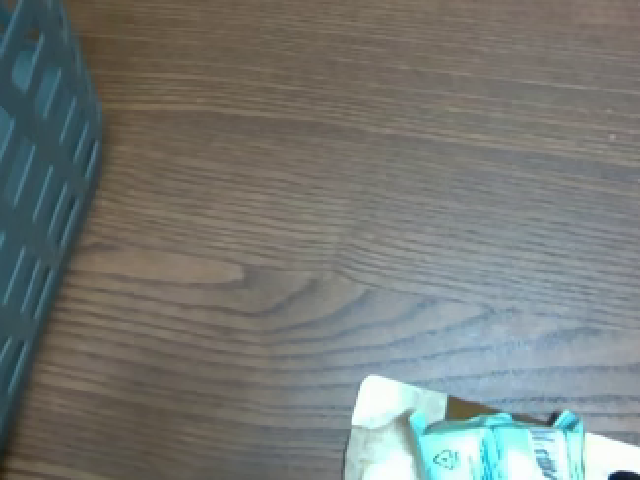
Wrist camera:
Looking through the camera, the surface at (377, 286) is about 34.6 cm away.
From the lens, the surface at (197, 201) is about 35.8 cm away.
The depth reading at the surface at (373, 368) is 33.4 cm.
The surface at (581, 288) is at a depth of 34.7 cm.
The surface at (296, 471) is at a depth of 31.9 cm.
